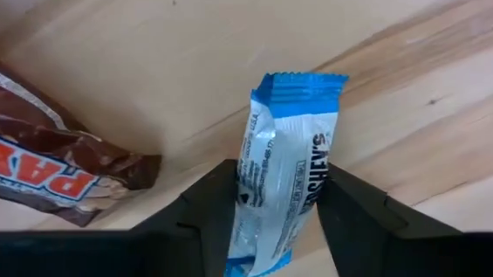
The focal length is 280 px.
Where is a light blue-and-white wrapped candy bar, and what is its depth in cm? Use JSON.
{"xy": [284, 168], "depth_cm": 8.1}
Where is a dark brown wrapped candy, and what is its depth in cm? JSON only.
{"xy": [43, 168], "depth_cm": 7.7}
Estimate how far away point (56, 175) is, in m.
0.079
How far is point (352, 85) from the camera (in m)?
0.093
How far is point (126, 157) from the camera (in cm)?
9.3
